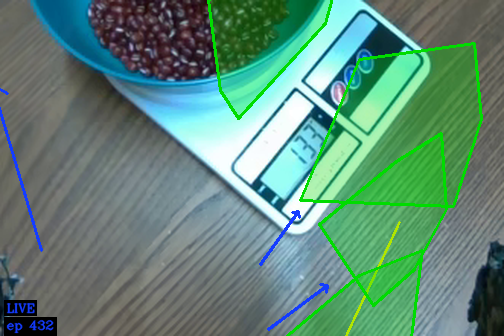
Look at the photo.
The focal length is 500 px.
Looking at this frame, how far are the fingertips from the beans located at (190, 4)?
0.228 m
